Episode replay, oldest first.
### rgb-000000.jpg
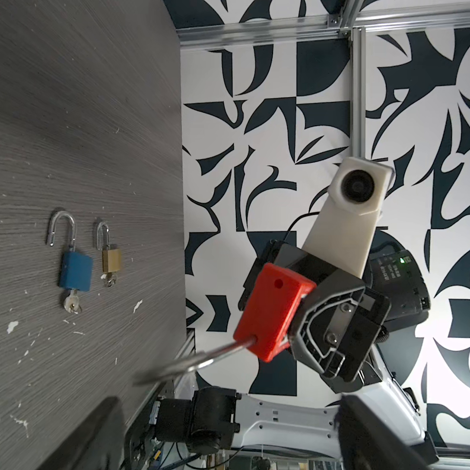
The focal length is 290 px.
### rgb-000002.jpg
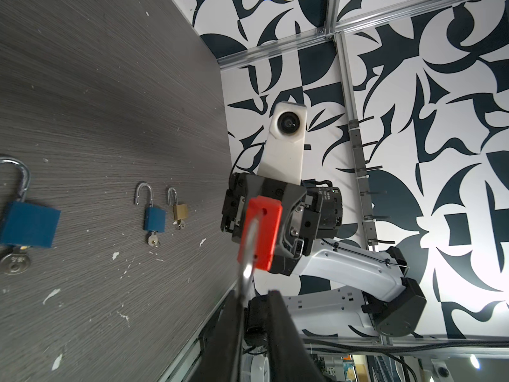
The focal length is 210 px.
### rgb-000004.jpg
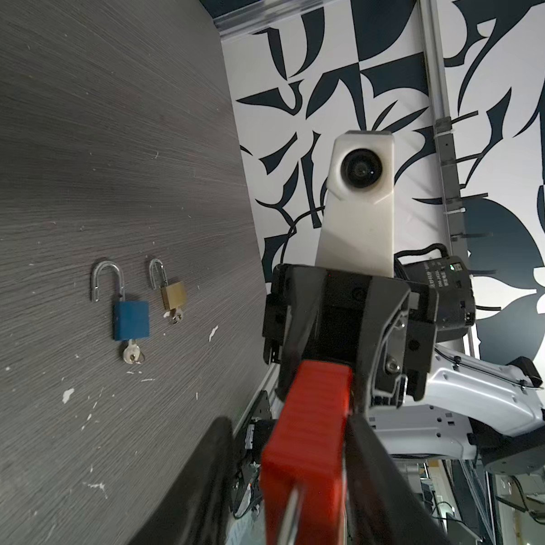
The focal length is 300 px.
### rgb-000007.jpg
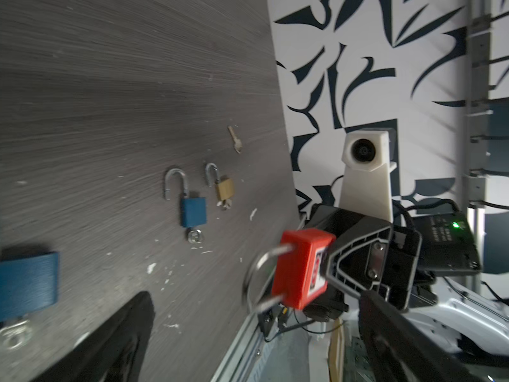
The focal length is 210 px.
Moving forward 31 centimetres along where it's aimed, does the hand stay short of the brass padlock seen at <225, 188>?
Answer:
No
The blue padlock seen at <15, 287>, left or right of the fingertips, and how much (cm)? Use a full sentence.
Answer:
The TCP must translate sideways to align with the blue padlock seen at <15, 287>, by 15.3 centimetres to the left.
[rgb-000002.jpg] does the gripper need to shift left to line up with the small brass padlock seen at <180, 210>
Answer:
Yes
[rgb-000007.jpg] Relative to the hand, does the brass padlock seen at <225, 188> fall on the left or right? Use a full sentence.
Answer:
Relative to the gripper, the brass padlock seen at <225, 188> is on the left.
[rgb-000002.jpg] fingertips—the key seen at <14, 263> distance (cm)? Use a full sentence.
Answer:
The distance separating the key seen at <14, 263> from the fingertips is 22.5 centimetres.
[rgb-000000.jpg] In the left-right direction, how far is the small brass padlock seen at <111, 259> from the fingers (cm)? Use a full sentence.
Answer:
Seen from the wrist camera, the small brass padlock seen at <111, 259> is offset from the fingertips by 14.6 centimetres to the left.
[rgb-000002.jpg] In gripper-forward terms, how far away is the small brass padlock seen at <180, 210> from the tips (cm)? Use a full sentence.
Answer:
In the gripper's forward direction, the gap from the tips to the small brass padlock seen at <180, 210> measures 29.9 centimetres.
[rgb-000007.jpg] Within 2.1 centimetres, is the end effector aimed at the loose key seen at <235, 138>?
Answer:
No
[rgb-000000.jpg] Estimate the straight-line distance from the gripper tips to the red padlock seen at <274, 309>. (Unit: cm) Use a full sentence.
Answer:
The gap between the jaw tips and the red padlock seen at <274, 309> is about 4.9 centimetres.
